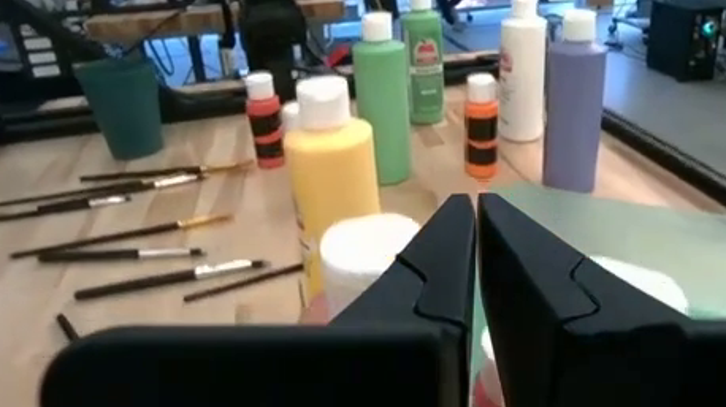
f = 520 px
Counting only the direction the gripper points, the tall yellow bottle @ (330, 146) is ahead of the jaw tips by 153 mm.
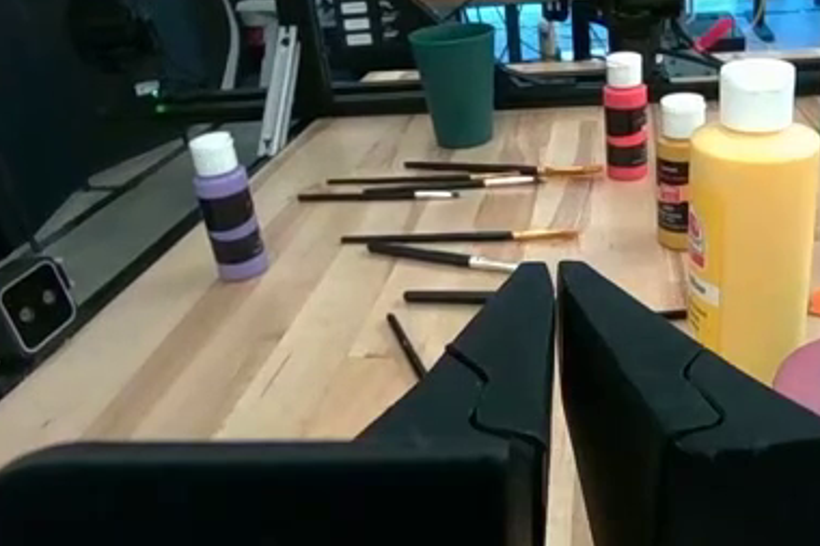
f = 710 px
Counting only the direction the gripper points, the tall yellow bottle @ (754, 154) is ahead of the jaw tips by 151 mm.
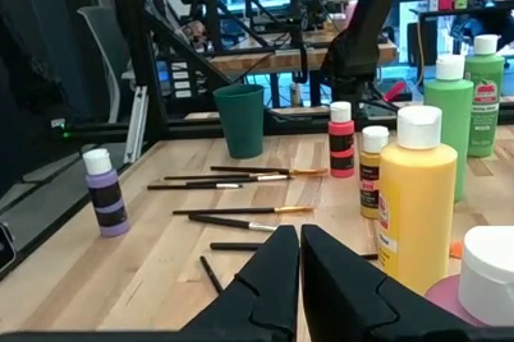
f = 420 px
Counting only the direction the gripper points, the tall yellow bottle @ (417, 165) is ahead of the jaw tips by 148 mm.
